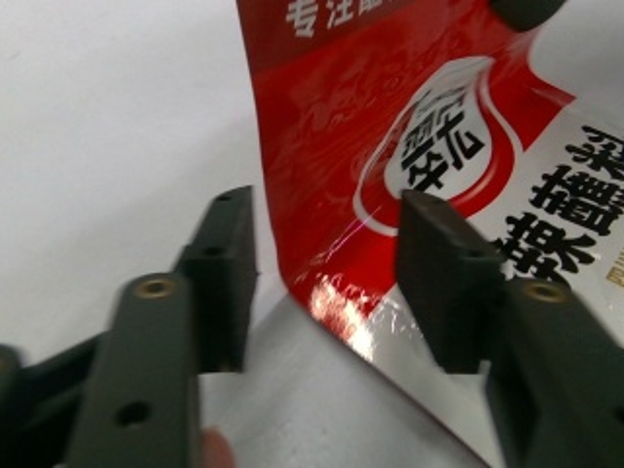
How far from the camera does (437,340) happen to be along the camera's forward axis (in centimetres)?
8.2

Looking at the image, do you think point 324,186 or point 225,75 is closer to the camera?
point 324,186

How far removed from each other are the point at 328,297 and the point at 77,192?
0.311ft

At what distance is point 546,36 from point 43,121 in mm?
234

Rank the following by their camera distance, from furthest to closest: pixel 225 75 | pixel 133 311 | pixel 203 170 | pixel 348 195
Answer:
pixel 225 75, pixel 203 170, pixel 348 195, pixel 133 311

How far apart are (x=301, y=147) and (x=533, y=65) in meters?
0.157

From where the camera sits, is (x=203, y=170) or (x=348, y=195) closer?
(x=348, y=195)

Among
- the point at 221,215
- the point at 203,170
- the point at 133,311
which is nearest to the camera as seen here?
the point at 133,311

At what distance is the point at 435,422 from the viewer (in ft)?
0.360

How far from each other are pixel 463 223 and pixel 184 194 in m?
0.096

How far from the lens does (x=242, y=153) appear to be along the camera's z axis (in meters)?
0.157

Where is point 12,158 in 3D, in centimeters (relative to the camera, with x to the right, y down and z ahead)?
(-11.0, -2.8, 15.0)

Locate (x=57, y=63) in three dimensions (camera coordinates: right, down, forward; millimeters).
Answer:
(-112, -75, 181)

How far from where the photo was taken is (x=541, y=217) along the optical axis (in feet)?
0.455

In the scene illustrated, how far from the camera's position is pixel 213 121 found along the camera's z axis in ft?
0.543

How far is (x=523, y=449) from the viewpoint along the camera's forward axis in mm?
63

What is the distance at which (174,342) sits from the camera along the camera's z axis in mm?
62

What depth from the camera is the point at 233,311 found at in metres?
0.080

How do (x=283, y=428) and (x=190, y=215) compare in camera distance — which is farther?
(x=190, y=215)

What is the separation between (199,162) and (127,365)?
10.7 centimetres

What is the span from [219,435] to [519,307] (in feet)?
0.255

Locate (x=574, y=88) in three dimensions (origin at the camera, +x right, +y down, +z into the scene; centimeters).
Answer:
(11.5, -6.4, 18.8)

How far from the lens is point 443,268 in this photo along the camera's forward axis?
8.1 cm
